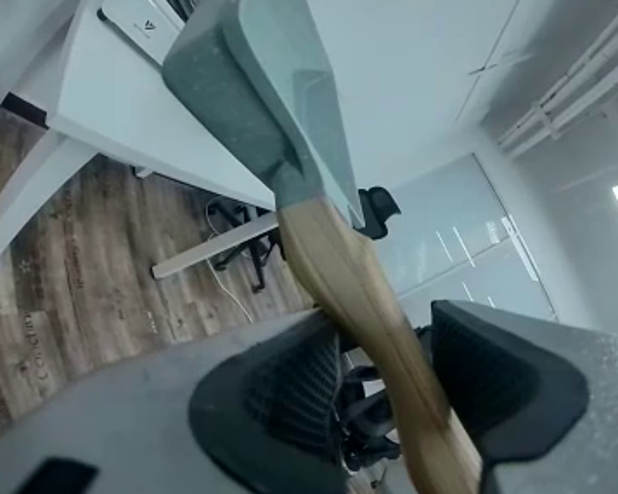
Operator: distance from camera to the point at (553, 281) (feet)? No need to be exact.
Robot: 8 feet
Operator: What's the depth of the point at (497, 283) in this frame (feet)? No need to be exact.
Robot: 8 feet
Operator: What depth would a depth sensor at the camera report for the point at (495, 174) (feet)? No need to be exact.
Robot: 8 feet
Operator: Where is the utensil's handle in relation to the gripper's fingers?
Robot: Between the two fingers
Operator: Any idea how far the point at (544, 78) is from the handle @ (362, 300) (feet)? No need to be exact.
Robot: 11 feet
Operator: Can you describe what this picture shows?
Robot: A gripper with dark ribbed fingers holds a utensil with a wooden handle and a grey-green head, in a tilted view of a room with a white table, a black chair and a wood-look floor.
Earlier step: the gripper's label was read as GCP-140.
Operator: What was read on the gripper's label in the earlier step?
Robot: The gripper's label was read as GCP-140.
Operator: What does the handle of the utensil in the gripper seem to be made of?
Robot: The handle seems to be made of wood.
